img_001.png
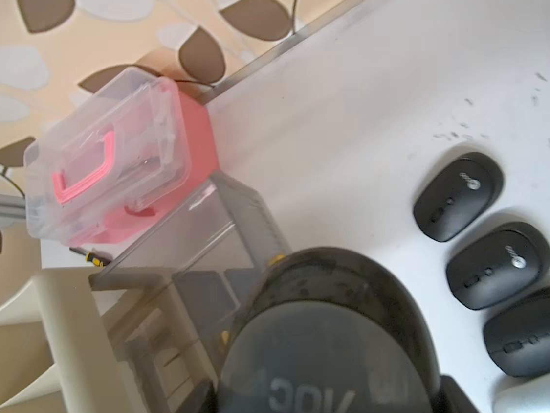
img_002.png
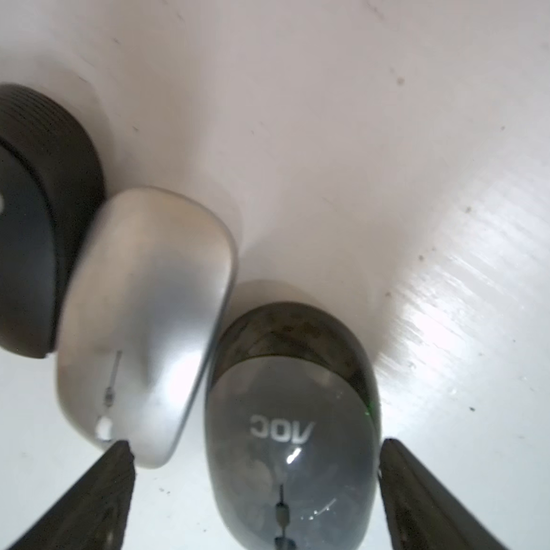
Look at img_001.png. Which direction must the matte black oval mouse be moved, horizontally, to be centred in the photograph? left
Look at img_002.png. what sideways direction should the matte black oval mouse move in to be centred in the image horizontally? right
